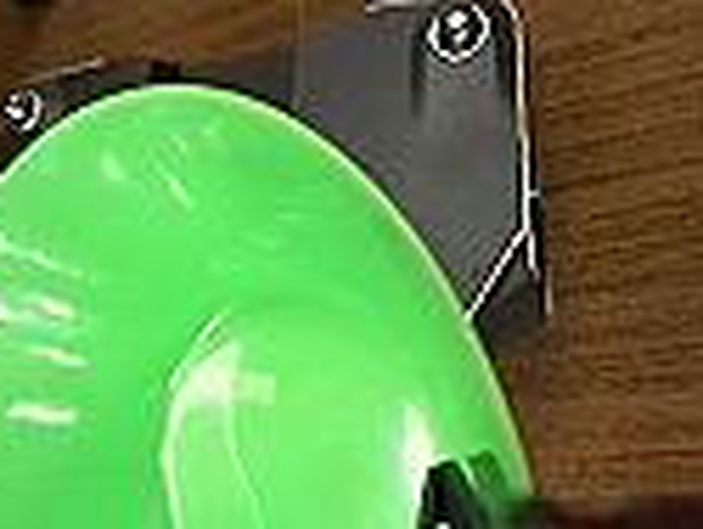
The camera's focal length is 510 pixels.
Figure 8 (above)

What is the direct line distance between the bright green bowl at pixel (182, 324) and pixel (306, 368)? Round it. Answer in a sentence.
The real-world distance between the bright green bowl at pixel (182, 324) and pixel (306, 368) is approximately 5 centimeters.
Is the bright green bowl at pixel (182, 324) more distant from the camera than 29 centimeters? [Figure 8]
No.
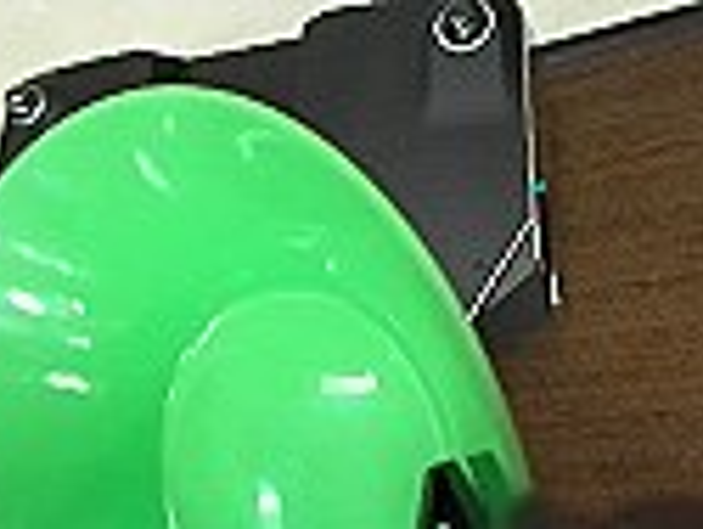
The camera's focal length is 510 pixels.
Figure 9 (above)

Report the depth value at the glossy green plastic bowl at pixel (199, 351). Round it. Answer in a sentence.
In this image, the depth of the glossy green plastic bowl at pixel (199, 351) is roughly 20 centimeters.
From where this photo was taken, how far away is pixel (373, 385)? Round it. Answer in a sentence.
Pixel (373, 385) has a depth from the camera of 17 centimeters.
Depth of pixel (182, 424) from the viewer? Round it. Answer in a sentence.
Looking through the camera, pixel (182, 424) is about 20 centimeters away.
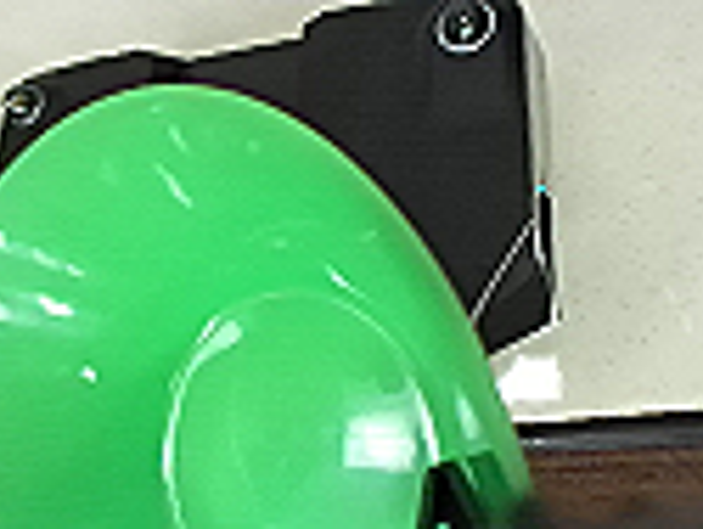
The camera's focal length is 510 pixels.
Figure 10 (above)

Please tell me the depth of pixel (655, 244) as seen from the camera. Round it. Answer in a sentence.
Measured from the camera, pixel (655, 244) is 64 centimeters away.
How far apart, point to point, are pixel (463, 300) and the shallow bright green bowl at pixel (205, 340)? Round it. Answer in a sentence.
The actual distance between pixel (463, 300) and the shallow bright green bowl at pixel (205, 340) is close to 26 centimeters.
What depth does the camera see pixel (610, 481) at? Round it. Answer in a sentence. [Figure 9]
From where the picture was taken, pixel (610, 481) is about 61 centimeters away.
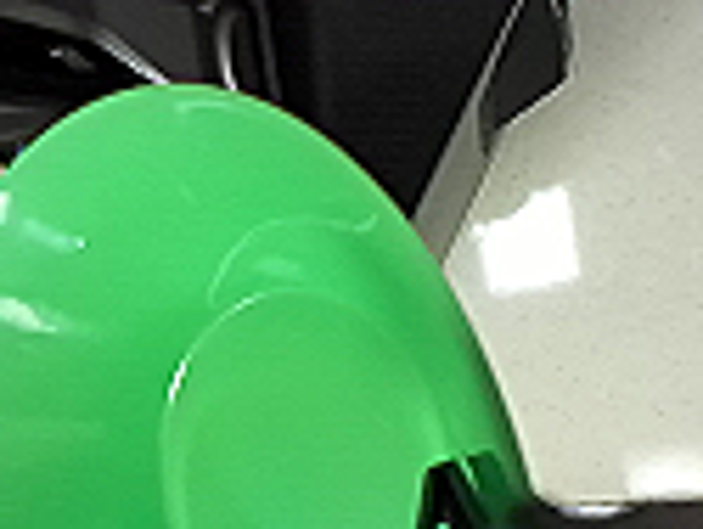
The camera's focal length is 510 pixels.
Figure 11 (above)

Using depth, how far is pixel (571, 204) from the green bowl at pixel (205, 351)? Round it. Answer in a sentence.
Measured point to point, pixel (571, 204) and the green bowl at pixel (205, 351) are 63 centimeters apart.
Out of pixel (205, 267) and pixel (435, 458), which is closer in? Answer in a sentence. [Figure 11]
Between pixel (435, 458) and pixel (205, 267), the nearer to the camera turns out to be pixel (435, 458).
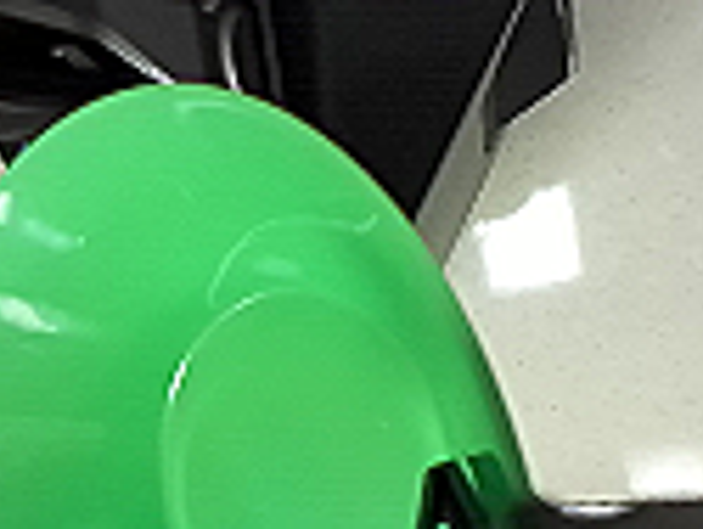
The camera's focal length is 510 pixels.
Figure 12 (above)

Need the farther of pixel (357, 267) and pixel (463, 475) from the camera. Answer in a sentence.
In terms of distance to the camera, between pixel (357, 267) and pixel (463, 475) the larger belongs to pixel (357, 267).
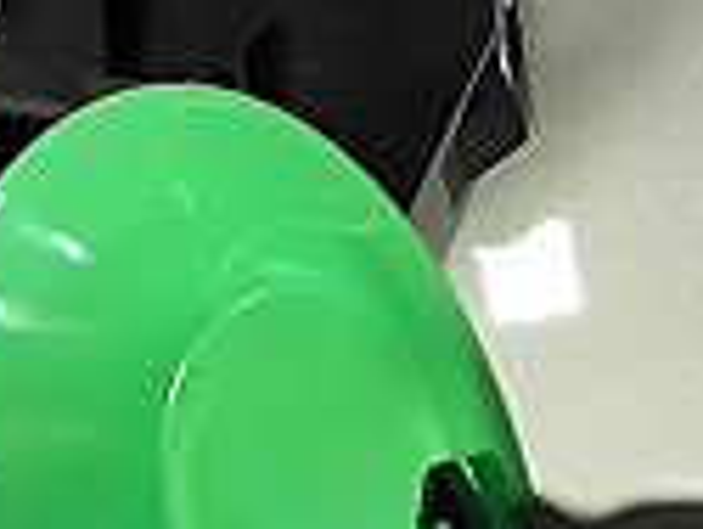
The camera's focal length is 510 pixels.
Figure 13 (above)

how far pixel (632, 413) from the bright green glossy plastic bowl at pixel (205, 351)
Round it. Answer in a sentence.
Measured in 3D, the distance from pixel (632, 413) to the bright green glossy plastic bowl at pixel (205, 351) is 70 centimeters.
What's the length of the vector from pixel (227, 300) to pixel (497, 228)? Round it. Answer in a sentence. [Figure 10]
Measured in 3D, the distance from pixel (227, 300) to pixel (497, 228) is 28 centimeters.
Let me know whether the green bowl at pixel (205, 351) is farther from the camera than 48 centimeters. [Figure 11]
No.
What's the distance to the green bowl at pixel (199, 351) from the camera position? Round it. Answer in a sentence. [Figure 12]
The distance from the camera to the green bowl at pixel (199, 351) is 20 centimeters.
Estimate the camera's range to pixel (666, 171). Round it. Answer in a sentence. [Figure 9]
Relative to the camera, pixel (666, 171) sits at a depth of 58 centimeters.
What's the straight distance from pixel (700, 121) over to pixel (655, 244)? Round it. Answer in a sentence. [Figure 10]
As the crow flies, pixel (700, 121) to pixel (655, 244) is 18 centimeters.
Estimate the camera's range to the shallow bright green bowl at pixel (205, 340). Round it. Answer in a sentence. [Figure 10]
As far as I can tell, the shallow bright green bowl at pixel (205, 340) is 20 centimeters from the camera.
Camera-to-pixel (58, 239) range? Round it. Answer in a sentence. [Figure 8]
Pixel (58, 239) is at a depth of 19 centimeters.
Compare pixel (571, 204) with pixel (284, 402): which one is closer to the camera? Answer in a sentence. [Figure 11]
When pixel (571, 204) and pixel (284, 402) are compared by distance to the camera, the closer is pixel (284, 402).
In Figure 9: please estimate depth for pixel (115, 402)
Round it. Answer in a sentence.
From where the picture was taken, pixel (115, 402) is about 20 centimeters away.
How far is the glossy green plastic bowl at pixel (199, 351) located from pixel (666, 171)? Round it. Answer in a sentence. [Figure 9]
distance from the glossy green plastic bowl at pixel (199, 351) to pixel (666, 171) is roughly 60 centimeters
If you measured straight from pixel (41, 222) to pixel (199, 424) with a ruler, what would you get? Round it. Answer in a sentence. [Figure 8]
As the crow flies, pixel (41, 222) to pixel (199, 424) is 9 centimeters.
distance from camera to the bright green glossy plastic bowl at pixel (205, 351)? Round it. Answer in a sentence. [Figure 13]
The z-distance from the camera to the bright green glossy plastic bowl at pixel (205, 351) is 20 centimeters.
